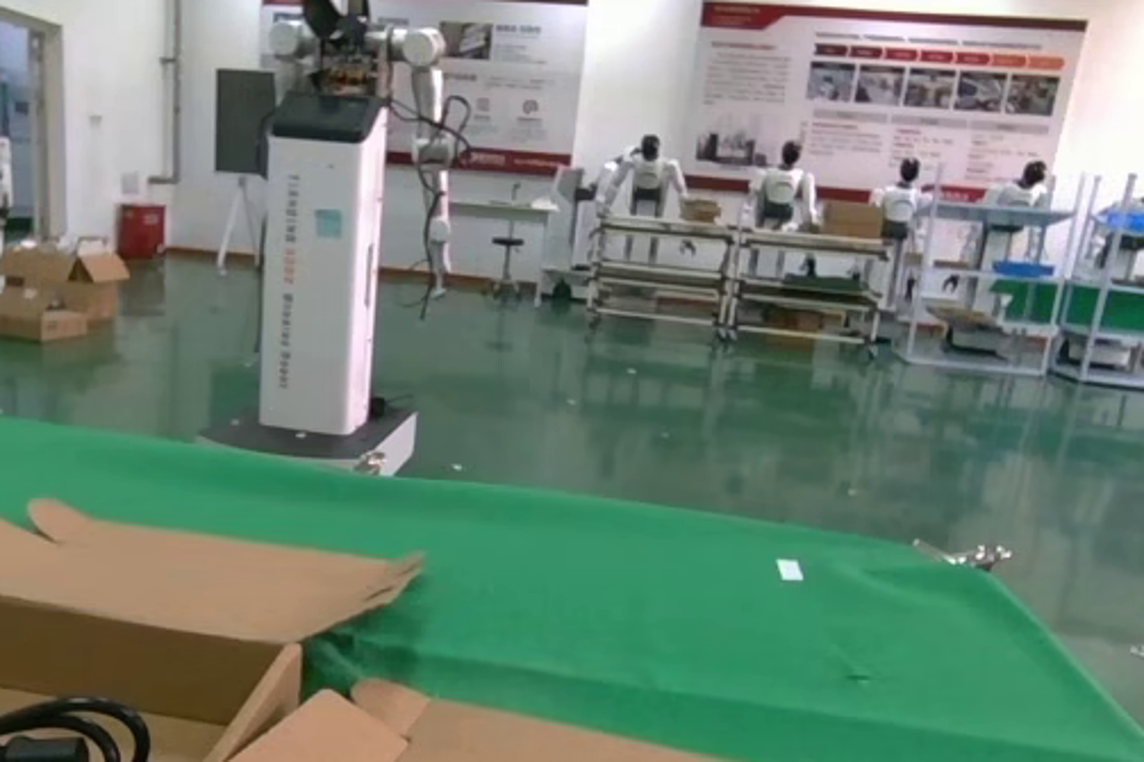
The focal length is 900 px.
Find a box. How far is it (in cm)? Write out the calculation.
Pixel: (849, 219)
Endpoints: (825, 217), (881, 222)
Span in the image = sqrt((881 - 825)**2 + (222 - 217)**2) = 56 px
Physical span ~ 36.0 cm
Depth = focal length * physical span / span in the image = 900 * 36.0 / 56 = 578.6 cm
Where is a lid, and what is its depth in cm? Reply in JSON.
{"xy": [192, 583], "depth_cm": 56.9}
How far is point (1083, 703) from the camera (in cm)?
54.0
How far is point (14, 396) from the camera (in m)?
3.762
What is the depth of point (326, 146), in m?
2.446
